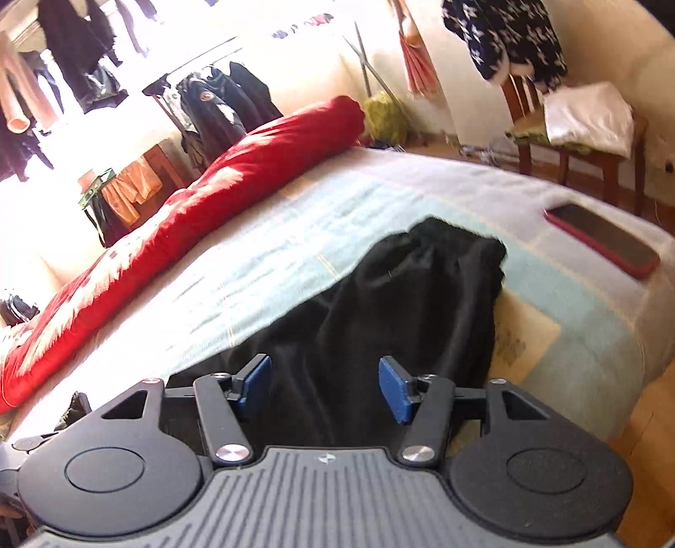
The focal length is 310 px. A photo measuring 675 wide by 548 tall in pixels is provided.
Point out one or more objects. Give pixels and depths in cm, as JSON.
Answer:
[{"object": "bed", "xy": [295, 236], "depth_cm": 53.8}]

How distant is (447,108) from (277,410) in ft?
6.38

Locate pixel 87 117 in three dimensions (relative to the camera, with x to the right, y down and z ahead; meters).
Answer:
(-1.825, -1.313, 1.583)

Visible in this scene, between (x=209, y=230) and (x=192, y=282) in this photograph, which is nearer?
(x=192, y=282)

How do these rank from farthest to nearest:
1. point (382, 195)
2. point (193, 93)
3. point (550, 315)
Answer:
1. point (193, 93)
2. point (382, 195)
3. point (550, 315)

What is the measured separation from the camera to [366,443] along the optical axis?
19.4 centimetres

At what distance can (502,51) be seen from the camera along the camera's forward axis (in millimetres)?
601

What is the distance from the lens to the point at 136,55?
1.45m

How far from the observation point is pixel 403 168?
570mm

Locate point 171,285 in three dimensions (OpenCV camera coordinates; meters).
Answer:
(-0.355, -0.012, 0.651)

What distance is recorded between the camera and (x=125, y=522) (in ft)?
0.11

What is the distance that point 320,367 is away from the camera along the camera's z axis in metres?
0.27

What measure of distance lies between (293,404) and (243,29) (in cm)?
258.7

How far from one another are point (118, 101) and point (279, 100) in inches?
49.47

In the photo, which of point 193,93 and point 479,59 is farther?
point 193,93

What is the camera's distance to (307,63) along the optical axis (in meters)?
2.07

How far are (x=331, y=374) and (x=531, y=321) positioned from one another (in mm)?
181

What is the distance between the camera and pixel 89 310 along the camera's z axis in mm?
689
